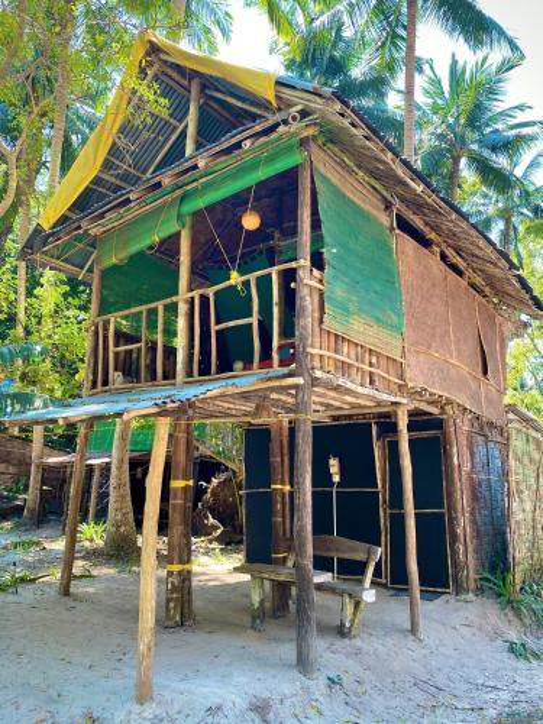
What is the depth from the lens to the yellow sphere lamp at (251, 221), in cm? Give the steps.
Edges: (251, 208), (251, 231)
True size parallel to the image plane ≈ 28.2 cm
Apparent size = 231 - 208 = 23 px
Focal length ≈ 600 px
Distance = focal length * true size / apparent size = 600 * 28.2 / 23 = 735.7 cm
